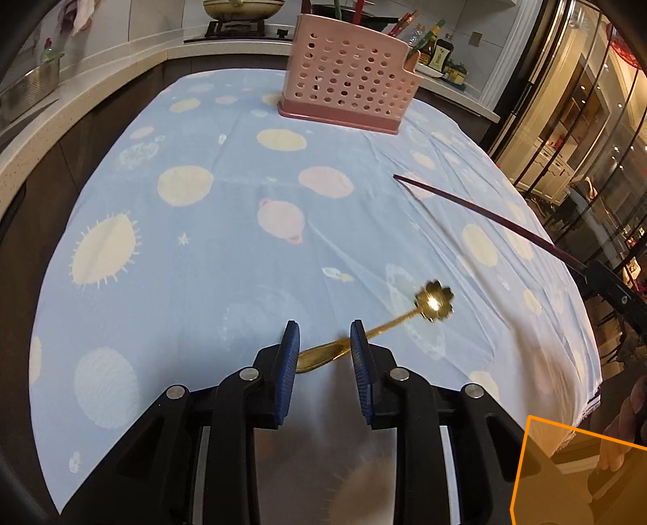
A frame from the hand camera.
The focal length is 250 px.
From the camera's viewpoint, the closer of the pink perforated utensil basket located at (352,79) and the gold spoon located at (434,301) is the gold spoon.
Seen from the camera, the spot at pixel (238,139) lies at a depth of 226 mm.
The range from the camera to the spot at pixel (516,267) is 224 mm.
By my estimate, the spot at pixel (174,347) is 109 mm from the camera.
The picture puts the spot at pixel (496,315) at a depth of 174 mm.
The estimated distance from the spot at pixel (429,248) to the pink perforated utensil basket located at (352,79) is 231 mm.
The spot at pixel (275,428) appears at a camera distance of 66 mm.
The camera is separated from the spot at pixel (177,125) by 226 mm.
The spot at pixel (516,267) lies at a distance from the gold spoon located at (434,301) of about 159 mm.
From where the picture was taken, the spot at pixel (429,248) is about 198 mm away.
